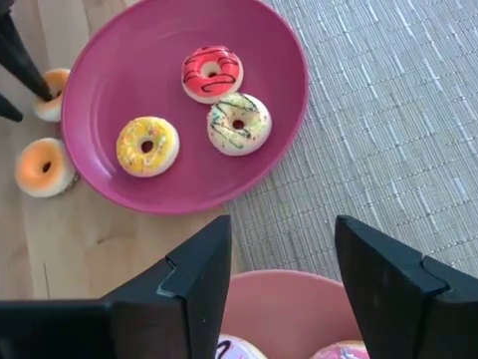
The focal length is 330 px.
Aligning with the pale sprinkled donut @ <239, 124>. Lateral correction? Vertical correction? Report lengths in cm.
Left: 2.7cm, then up: 0.8cm
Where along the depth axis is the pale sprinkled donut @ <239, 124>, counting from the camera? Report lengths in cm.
24.8cm
